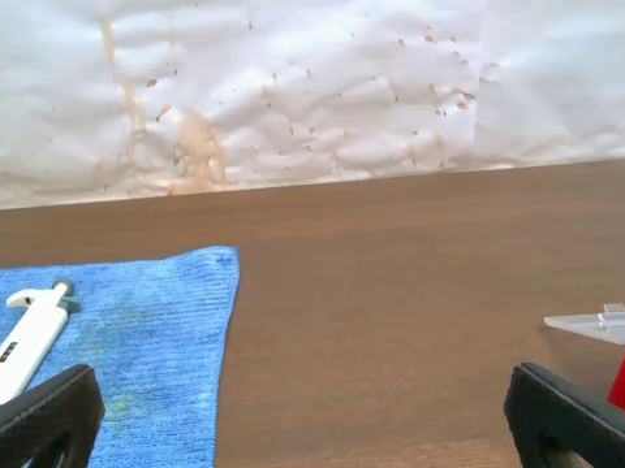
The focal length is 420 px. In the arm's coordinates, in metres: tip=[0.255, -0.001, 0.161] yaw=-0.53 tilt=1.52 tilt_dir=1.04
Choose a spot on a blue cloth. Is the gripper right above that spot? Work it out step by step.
Blue cloth: at (143, 333)
Going straight down, the gripper lands: below the picture
Offset right in the picture ~ -0.152 m
Offset up in the picture ~ 0.197 m
Picture right, in the arm's axes = (cos(yaw), sin(yaw)) = (cos(-0.53), sin(-0.53)) = (0.863, -0.506)
Picture up, in the arm's axes = (-sin(yaw), cos(yaw)) = (0.506, 0.863)
Move = offset right * picture right + offset up * picture up = -0.152 * (0.863, -0.506) + 0.197 * (0.506, 0.863) = (-0.031, 0.247) m
Goal = tip + move = (0.255, -0.001) + (-0.031, 0.247) = (0.224, 0.246) m
Distance to move = sqrt((-0.031)**2 + 0.247**2) = 0.249 m
Lined up (within 0.02 m)? 0.249 >= 0.02, so no
